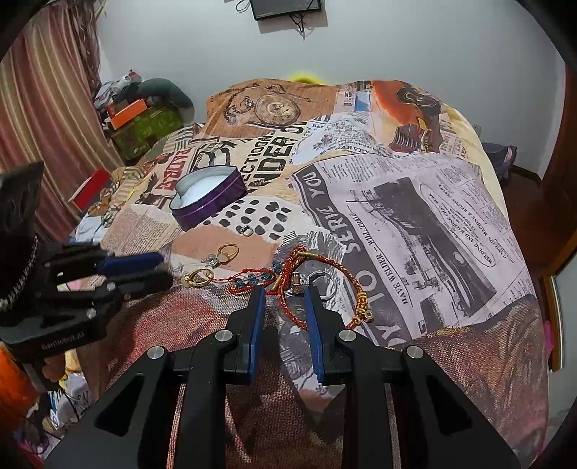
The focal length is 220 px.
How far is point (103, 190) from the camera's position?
0.783 meters

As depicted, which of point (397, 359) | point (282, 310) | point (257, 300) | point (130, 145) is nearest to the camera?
point (397, 359)

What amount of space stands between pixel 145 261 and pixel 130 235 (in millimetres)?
168

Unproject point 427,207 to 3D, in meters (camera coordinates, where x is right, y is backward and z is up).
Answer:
(0.164, -0.209, 0.035)

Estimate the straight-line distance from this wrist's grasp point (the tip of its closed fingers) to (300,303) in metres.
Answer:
0.016

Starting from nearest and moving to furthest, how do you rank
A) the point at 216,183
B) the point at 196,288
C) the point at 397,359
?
1. the point at 397,359
2. the point at 196,288
3. the point at 216,183

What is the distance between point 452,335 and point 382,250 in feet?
0.288

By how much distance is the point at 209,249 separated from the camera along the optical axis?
187 millimetres

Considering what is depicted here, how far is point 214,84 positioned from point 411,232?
1.683 metres

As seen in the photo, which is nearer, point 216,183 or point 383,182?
point 383,182

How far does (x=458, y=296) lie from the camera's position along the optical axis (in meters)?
0.130

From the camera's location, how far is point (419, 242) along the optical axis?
16.9cm

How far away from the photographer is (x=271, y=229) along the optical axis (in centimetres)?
19.3

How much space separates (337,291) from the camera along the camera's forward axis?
142mm

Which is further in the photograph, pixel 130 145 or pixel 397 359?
pixel 130 145

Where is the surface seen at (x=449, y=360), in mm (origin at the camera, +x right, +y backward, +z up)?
(111, -99, -81)

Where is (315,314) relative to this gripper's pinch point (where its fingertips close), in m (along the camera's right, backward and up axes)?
(0.014, 0.036, 0.003)

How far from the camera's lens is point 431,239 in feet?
0.566

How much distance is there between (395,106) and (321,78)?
88.7 centimetres

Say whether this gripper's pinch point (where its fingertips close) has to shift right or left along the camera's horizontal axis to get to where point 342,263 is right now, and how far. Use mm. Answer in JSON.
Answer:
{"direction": "right", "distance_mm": 43}

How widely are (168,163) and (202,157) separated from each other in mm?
79

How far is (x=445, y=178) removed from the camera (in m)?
0.235

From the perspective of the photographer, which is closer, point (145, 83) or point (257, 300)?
point (257, 300)

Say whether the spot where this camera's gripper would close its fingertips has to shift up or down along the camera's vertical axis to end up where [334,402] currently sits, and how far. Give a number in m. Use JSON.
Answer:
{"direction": "down", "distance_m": 0.045}

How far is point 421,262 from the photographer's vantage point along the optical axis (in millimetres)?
154

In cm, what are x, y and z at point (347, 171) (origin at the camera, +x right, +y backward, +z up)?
(7.6, -24.1, 7.8)

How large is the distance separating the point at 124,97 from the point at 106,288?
170.1 cm
